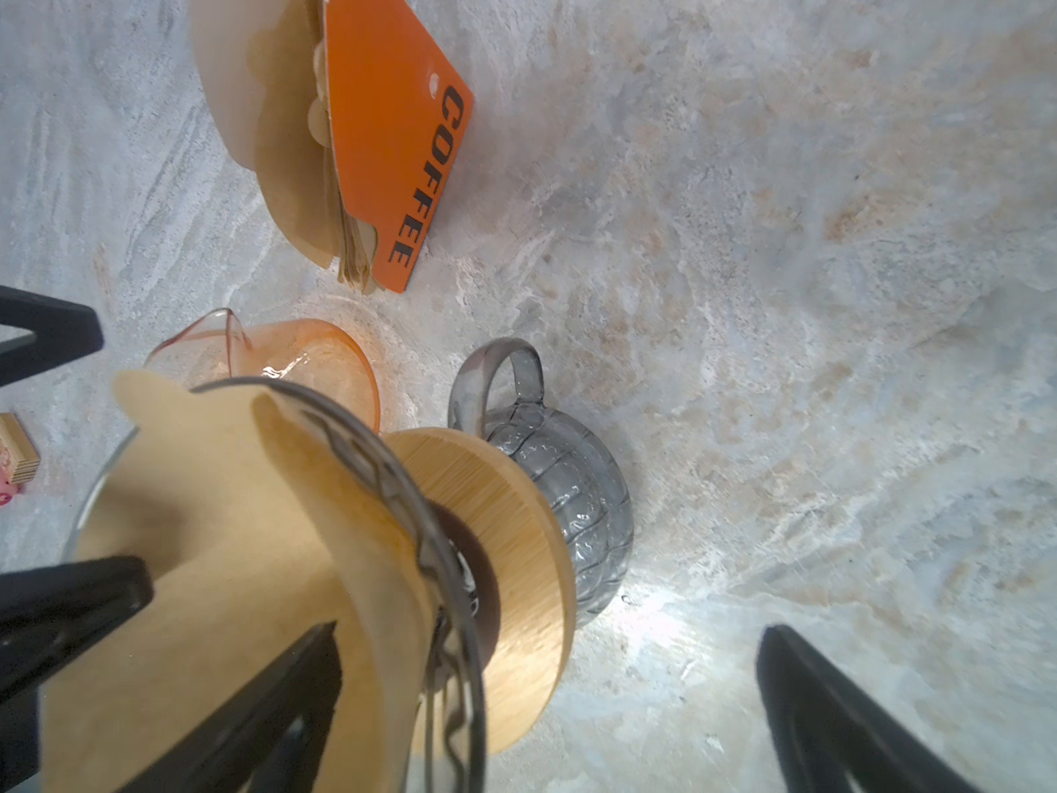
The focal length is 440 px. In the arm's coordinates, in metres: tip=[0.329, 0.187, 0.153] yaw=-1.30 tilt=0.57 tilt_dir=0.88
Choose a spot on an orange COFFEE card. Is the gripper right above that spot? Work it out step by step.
Orange COFFEE card: pixel (390, 137)
Spot straight below the gripper: (545, 650)
Gap right in the picture ~ -0.099 m
Gap up in the picture ~ 0.157 m
Picture right, in the arm's axes = (cos(yaw), sin(yaw)) = (cos(-1.30), sin(-1.30)) = (0.267, -0.964)
Picture up, in the arm's axes = (-sin(yaw), cos(yaw)) = (0.964, 0.267)
Move = gap right * picture right + gap up * picture up = -0.099 * (0.267, -0.964) + 0.157 * (0.964, 0.267) = (0.125, 0.137) m
New position = tip + move = (0.329, 0.187) + (0.125, 0.137) = (0.454, 0.324) m
Distance to move = sqrt(0.125**2 + 0.137**2) = 0.185 m
Lined up (within 0.02 m)? 0.185 >= 0.02, so no
